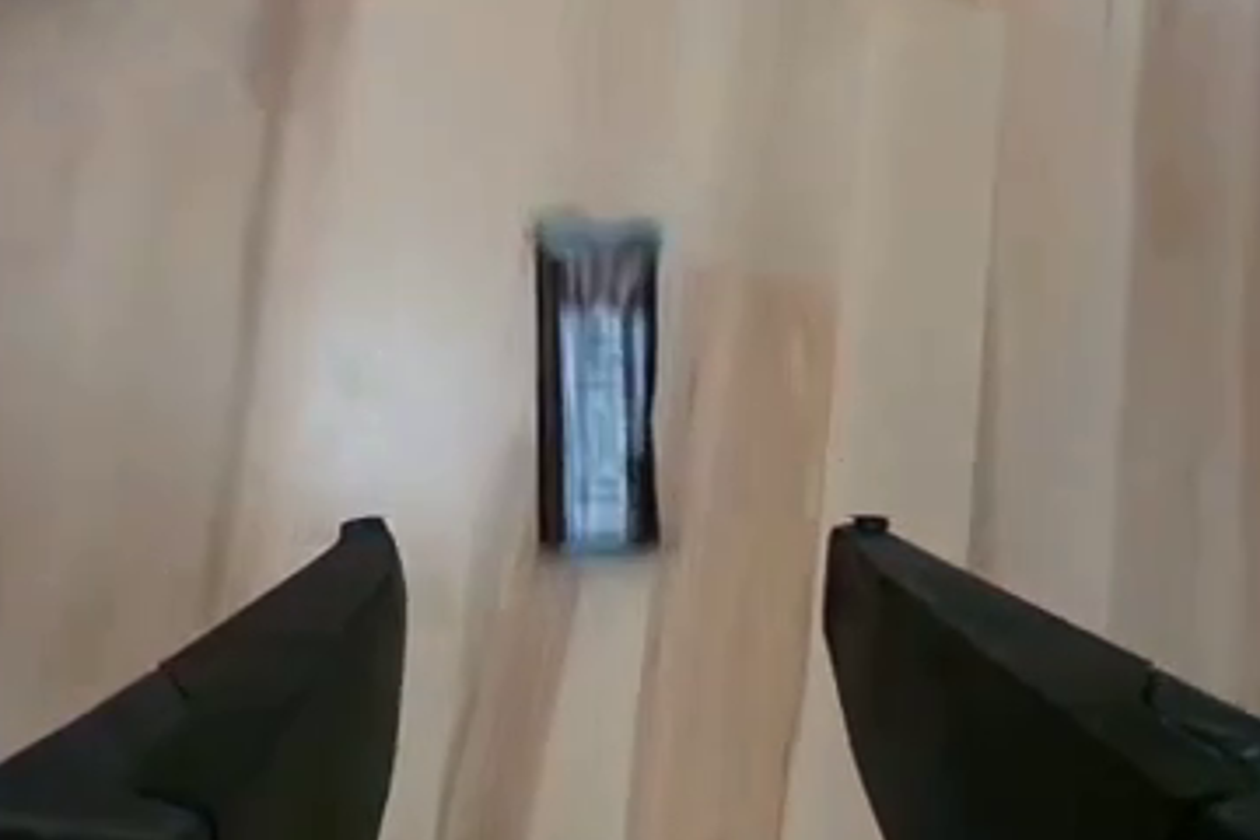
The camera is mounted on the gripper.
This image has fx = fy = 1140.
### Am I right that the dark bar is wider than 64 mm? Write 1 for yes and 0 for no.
0

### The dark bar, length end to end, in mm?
79

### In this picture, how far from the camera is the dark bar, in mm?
263

